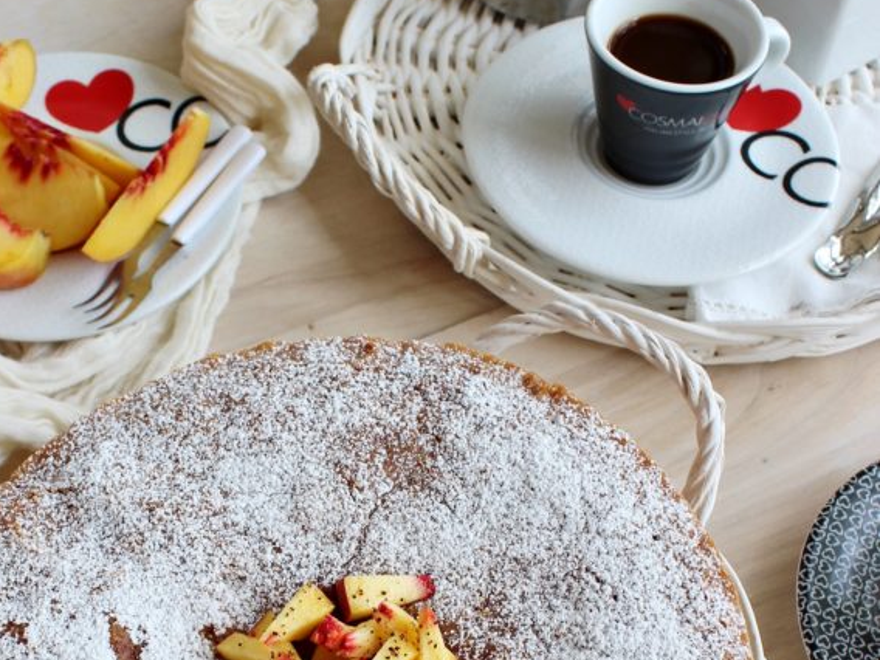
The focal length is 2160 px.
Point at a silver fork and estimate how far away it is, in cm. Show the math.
Location: (178, 233)
Edge pixels: (93, 324), (253, 137)
Apparent size = √((253 − 93)² + (324 − 137)²) = 246 px
Physical size ≈ 8.1 cm
Distance = focal length × physical size / apparent size = 2160 × 8.1 / 246 = 71.1 cm
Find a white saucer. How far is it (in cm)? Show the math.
Location: (640, 219)
Edge pixels: (467, 140), (831, 209)
Apparent size = √((831 − 467)² + (209 − 140)²) = 370 px
Physical size ≈ 12.3 cm
Distance = focal length × physical size / apparent size = 2160 × 12.3 / 370 = 71.8 cm
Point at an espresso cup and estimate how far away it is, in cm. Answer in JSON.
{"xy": [666, 104], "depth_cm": 67.8}
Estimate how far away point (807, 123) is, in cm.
72.5
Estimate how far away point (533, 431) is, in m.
0.630
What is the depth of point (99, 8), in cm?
78.7
